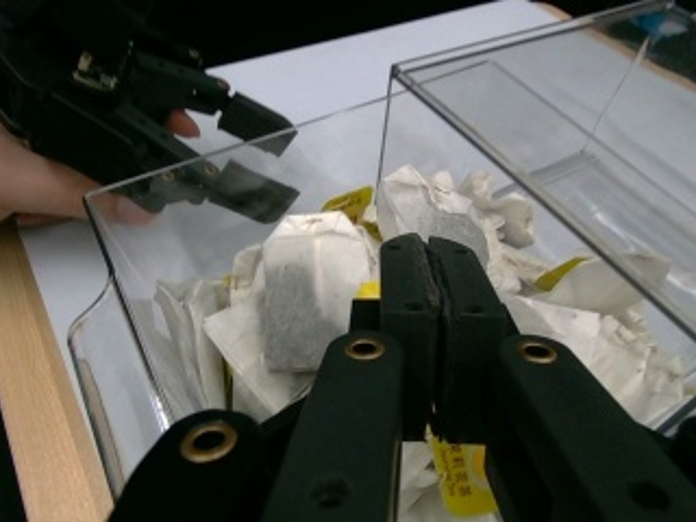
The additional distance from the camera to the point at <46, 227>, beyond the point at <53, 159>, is 57 mm.
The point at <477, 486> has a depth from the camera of 137 mm.
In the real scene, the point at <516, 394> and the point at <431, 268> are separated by 43 mm, point to point.
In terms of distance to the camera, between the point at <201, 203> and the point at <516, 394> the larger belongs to the point at <201, 203>.
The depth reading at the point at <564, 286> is 153 mm.
